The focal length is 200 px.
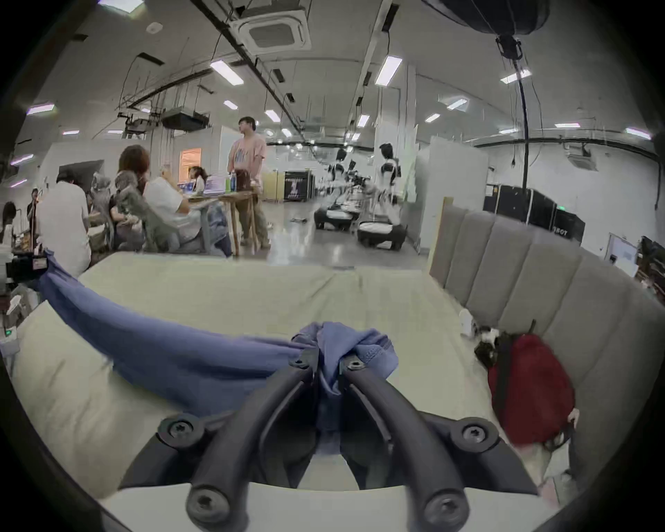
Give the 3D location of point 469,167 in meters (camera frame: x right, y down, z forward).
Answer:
(2.015, -1.447, 2.206)

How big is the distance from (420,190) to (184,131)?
7.398 metres

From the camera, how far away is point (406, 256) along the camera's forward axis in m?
2.674

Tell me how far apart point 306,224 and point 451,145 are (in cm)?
303.8

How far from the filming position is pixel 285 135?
5.957m

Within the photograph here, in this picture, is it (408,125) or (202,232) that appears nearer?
(202,232)

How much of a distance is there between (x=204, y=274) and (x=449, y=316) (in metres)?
0.929

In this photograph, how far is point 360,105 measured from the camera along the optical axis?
495.5 centimetres

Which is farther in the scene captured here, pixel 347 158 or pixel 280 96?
pixel 280 96

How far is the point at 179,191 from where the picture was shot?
34.92 inches

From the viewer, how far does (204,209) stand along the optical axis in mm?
1145

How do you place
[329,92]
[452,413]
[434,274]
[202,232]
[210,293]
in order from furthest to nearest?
[329,92] > [202,232] > [434,274] > [210,293] > [452,413]

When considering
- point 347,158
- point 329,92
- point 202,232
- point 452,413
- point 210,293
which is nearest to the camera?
point 452,413

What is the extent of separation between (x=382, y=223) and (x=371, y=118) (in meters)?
4.909

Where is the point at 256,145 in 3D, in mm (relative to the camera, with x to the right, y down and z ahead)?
(-925, -1466, 2005)

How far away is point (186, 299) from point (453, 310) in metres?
0.912

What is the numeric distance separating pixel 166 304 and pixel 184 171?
697.1 cm

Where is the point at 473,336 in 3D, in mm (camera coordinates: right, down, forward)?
(407, 203, 450)

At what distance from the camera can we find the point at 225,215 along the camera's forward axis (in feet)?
4.726

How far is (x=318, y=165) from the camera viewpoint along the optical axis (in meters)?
6.179

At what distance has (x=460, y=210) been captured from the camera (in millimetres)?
650

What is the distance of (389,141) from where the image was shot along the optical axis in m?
4.603
